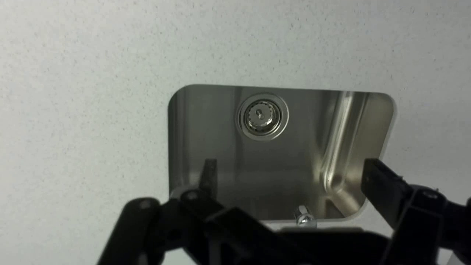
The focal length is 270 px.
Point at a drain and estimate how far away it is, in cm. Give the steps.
Pixel: (262, 118)
Endpoints: (238, 114), (287, 119)
Span in the image = √((287 − 238)² + (119 − 114)²) = 49 px
True span ≈ 11.3 cm
Distance = focal length × true span / span in the image = 270 × 11.3 / 49 = 62.3 cm
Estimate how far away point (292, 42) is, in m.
0.391
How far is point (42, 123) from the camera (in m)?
0.395
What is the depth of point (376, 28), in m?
0.398
